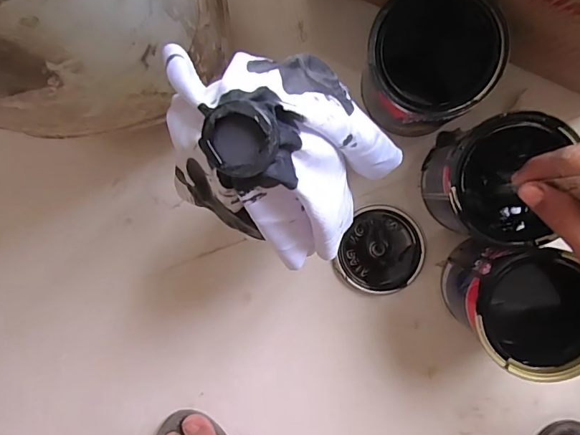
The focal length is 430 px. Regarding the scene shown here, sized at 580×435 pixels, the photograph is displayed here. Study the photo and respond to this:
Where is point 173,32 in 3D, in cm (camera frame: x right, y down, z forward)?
(-7.7, -12.3, 28.8)

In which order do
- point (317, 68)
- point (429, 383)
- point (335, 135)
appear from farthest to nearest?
point (429, 383)
point (317, 68)
point (335, 135)

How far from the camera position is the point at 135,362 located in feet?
1.80

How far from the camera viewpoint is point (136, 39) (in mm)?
263

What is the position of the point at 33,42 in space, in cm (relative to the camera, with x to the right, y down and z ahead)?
(-12.8, -8.7, 21.8)

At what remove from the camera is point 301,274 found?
49.3cm

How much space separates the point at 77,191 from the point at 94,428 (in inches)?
12.20

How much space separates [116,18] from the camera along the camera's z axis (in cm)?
23.5

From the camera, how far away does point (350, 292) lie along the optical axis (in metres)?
0.48

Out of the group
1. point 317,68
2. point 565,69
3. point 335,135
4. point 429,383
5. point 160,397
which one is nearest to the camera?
point 335,135

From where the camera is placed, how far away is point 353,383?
0.49 m

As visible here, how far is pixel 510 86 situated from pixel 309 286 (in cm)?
30.3

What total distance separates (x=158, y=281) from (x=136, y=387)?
0.14m

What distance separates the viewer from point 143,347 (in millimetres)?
544

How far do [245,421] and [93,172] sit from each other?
1.156ft

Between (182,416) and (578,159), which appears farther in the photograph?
(182,416)

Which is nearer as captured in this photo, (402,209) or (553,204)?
(553,204)

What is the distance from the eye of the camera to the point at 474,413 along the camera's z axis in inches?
18.92

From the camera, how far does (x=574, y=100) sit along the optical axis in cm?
44.7

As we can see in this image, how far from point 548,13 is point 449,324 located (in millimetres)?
311

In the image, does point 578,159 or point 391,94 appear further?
point 391,94

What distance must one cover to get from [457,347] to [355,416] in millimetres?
141

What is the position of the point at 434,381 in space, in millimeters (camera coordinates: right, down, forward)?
(164, 186, 483)
